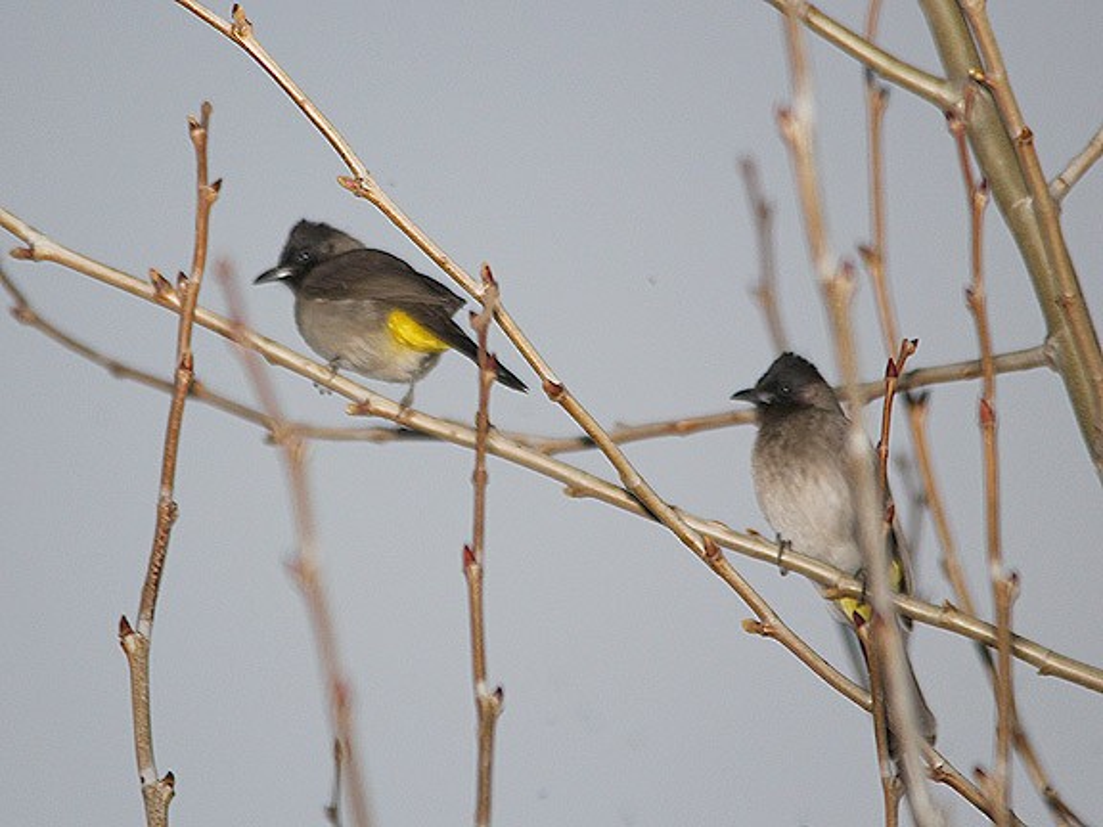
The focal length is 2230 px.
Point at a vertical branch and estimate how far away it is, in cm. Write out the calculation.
Position in the image: (475, 559)
Endpoints: (479, 824), (483, 268)
Size in pixels = √((483 − 479)² + (824 − 268)²) = 556 px
True size ≈ 33.0 cm
Distance from the camera = focal length × true size ÷ size in pixels = 2230 × 33.0 ÷ 556 = 132.4 cm
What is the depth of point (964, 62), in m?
1.597
